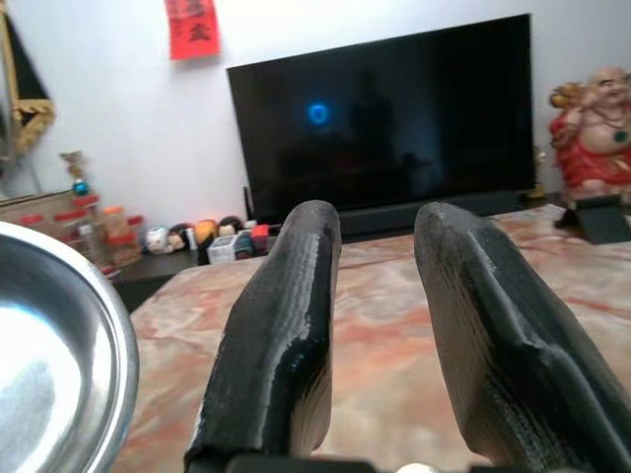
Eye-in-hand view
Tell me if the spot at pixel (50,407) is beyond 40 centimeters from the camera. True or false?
False.
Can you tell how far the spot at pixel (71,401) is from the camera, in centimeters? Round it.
That's 20 centimeters.
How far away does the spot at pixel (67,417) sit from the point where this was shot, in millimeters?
I'd estimate 199 millimeters.
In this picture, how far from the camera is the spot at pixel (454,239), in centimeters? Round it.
Maybe 7 centimeters.
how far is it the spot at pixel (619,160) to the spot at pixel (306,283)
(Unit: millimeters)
Just about 1594 millimeters.
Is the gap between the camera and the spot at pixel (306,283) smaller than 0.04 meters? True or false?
False.
